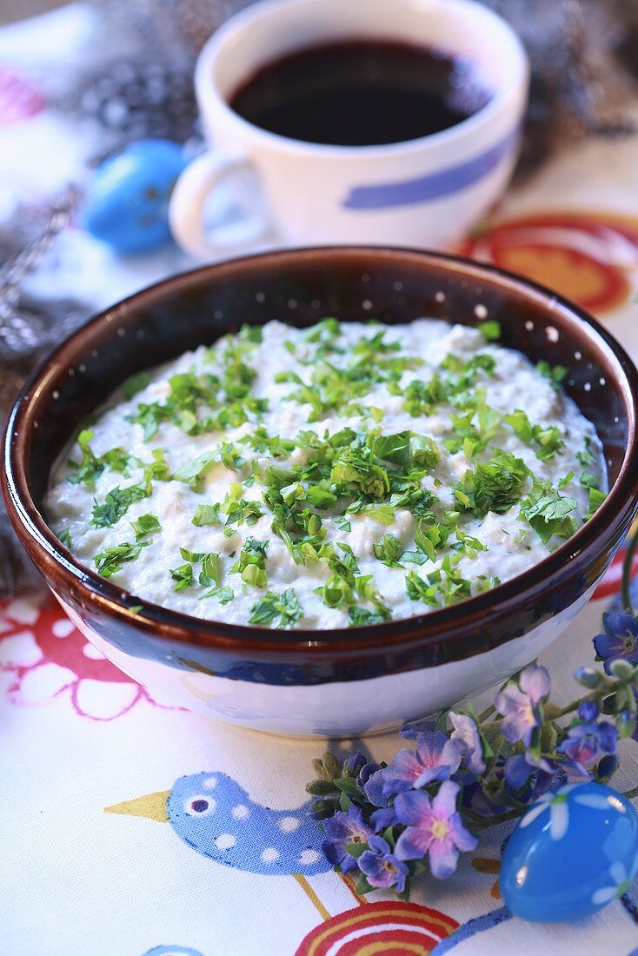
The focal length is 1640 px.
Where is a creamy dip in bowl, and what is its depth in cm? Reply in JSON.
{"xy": [328, 475], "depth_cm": 34.7}
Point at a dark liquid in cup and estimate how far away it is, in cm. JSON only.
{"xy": [362, 94], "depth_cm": 46.4}
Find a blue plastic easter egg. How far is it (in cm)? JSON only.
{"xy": [134, 196], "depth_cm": 44.4}
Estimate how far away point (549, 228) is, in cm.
46.4
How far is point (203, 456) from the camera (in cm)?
35.6
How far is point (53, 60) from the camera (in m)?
0.527
